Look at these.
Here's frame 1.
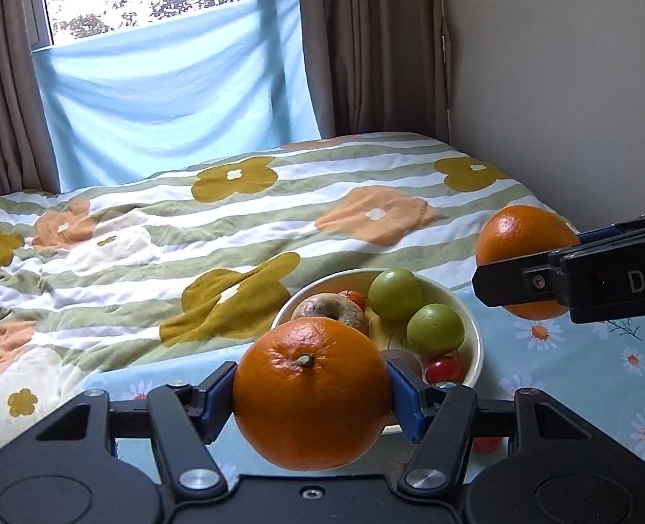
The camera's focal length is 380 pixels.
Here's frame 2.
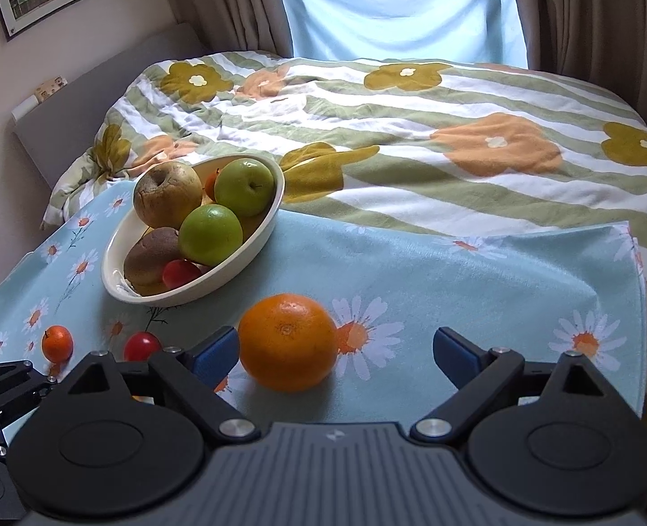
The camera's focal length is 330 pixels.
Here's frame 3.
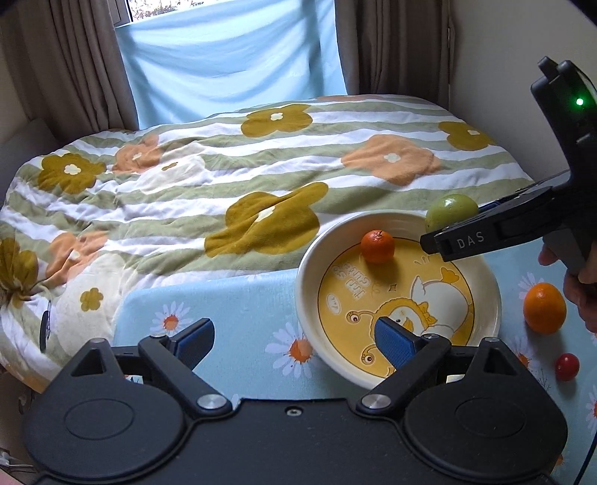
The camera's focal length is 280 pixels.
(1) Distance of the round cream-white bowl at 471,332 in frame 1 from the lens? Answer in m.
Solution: Approximately 0.343 metres.
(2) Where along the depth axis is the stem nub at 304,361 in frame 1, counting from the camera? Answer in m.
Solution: Approximately 0.117 metres.
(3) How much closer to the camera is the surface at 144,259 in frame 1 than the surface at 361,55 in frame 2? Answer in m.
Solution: 0.487 metres.
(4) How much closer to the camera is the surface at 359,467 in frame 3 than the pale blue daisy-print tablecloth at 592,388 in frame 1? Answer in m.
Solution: 0.259 metres.
